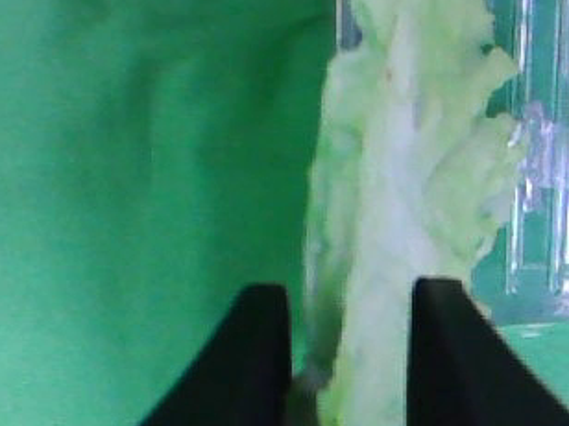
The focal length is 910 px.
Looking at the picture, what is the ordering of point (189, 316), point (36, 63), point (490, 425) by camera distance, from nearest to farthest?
1. point (490, 425)
2. point (36, 63)
3. point (189, 316)

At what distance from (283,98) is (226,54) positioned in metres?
0.016

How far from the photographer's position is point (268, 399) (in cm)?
11.5

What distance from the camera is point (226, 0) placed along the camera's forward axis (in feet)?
0.615

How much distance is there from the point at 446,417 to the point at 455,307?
0.013m

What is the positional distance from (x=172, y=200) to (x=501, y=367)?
0.116 m

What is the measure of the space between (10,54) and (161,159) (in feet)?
0.122

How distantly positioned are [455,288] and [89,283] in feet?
0.351

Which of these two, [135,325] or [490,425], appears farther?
[135,325]

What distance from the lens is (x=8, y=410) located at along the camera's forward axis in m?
0.208

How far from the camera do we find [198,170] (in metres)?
0.198

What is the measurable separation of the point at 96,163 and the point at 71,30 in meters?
0.028

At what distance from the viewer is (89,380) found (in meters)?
0.208

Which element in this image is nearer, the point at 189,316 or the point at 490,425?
the point at 490,425

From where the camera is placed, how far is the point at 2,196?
194mm

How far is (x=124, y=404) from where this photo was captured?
211mm

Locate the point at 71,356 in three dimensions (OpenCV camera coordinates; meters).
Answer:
(-0.046, 0.031, 0.206)

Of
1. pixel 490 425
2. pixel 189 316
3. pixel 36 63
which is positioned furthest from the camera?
pixel 189 316

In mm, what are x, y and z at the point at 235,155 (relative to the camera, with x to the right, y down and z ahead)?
(-11, -12, 198)

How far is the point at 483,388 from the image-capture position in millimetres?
94

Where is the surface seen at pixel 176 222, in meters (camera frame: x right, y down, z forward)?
(-0.023, 0.002, 0.201)

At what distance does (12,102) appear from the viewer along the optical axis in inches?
7.42

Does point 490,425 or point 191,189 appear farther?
point 191,189
